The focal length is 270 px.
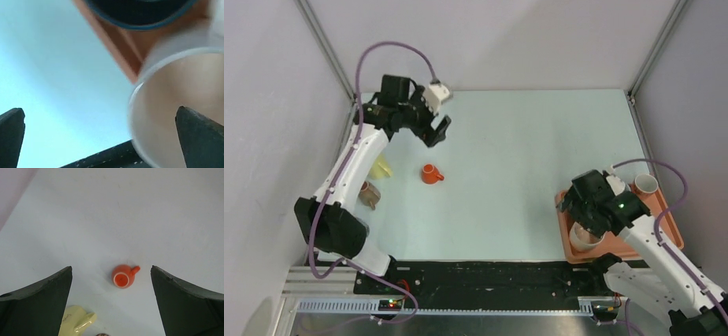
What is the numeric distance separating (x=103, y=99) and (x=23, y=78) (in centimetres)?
9.3

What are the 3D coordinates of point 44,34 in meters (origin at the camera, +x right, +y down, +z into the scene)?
(-0.068, -0.049, 0.264)

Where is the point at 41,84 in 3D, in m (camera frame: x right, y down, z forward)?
(-0.077, 0.000, 0.290)

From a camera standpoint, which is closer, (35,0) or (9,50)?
(35,0)

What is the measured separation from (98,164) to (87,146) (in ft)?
0.094

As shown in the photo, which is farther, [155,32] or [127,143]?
[127,143]

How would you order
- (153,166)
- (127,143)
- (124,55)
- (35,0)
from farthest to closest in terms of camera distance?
(127,143) → (35,0) → (124,55) → (153,166)

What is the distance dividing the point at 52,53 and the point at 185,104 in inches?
5.48

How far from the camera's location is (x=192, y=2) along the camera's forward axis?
6.27 inches

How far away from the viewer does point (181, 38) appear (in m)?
0.165

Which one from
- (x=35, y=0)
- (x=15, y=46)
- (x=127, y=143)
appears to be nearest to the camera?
(x=35, y=0)

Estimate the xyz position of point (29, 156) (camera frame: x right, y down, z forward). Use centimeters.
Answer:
(-10.7, 9.4, 34.3)

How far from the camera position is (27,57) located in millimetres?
280

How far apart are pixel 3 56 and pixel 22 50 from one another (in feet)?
0.083

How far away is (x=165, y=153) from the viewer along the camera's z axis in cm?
17.5

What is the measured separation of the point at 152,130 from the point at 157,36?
0.086 meters

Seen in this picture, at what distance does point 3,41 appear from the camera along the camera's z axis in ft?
0.911

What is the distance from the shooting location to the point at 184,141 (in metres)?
0.140

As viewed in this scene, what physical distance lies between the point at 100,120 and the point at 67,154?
71mm

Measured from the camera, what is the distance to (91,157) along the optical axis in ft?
1.052

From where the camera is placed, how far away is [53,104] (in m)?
0.298

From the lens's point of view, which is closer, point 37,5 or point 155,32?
point 155,32

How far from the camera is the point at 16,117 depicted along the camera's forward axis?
0.445ft
